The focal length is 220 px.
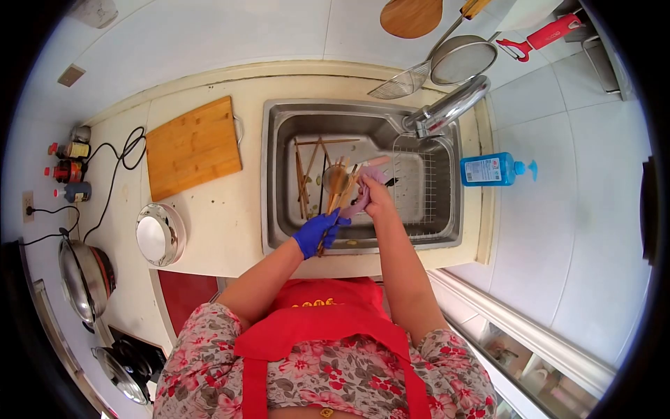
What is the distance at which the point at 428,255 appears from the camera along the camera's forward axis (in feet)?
2.015

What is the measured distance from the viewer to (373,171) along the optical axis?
53.3cm

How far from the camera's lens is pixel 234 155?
0.524 m

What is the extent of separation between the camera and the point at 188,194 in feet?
1.723

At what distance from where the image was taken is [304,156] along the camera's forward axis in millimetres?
743

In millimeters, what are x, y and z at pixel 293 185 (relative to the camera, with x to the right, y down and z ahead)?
(-123, -90, 736)

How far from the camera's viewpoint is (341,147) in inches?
29.74

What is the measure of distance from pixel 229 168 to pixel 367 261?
455mm

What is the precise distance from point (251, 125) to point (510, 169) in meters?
0.723

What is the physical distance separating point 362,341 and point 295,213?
1.802 feet

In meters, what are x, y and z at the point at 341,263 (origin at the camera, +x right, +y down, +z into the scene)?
(0.035, 0.142, 0.584)

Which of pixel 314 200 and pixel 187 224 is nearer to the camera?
pixel 187 224

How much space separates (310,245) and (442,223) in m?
0.468

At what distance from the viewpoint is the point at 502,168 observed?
434mm

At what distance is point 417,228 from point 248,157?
0.541 meters

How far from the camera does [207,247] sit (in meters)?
0.532

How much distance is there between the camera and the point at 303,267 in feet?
1.983

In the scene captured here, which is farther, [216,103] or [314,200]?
[314,200]

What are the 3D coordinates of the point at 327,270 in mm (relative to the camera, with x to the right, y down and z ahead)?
(-4, 165, 590)

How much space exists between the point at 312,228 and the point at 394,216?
180 millimetres
